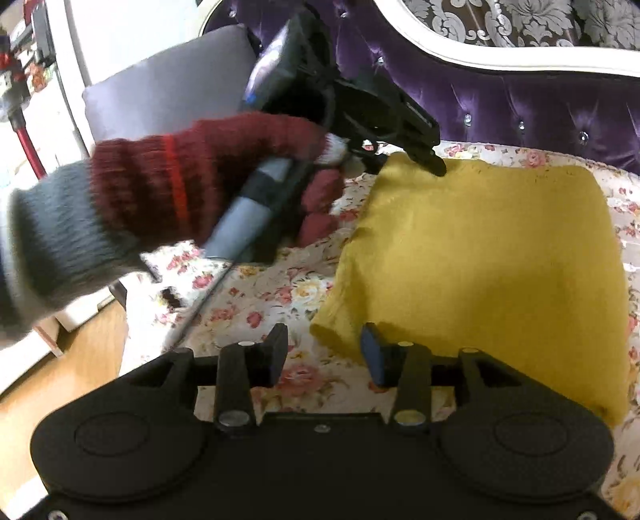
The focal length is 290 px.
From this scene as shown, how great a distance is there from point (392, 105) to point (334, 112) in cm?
3.6

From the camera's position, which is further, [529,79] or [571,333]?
[529,79]

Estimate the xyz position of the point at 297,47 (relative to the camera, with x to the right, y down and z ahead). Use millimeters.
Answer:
(-15, -124, 140)

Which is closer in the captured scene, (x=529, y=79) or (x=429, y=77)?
(x=529, y=79)

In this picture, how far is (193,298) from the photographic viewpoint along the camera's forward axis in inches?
10.70

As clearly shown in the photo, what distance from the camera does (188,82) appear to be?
405 mm

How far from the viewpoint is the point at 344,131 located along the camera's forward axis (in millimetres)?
171

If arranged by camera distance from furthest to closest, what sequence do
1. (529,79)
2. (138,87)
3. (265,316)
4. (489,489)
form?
1. (138,87)
2. (529,79)
3. (265,316)
4. (489,489)

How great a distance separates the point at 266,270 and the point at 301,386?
0.441ft

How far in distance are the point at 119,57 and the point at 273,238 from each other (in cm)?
77.8

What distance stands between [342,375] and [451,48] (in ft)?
1.669

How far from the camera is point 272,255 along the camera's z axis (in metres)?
0.173

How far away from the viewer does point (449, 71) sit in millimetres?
379

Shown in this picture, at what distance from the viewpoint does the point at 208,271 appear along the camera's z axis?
302mm

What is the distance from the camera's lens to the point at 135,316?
0.306 metres

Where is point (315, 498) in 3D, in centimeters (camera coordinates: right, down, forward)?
(-0.1, 3.8, 3.6)

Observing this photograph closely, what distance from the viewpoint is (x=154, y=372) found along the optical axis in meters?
0.072
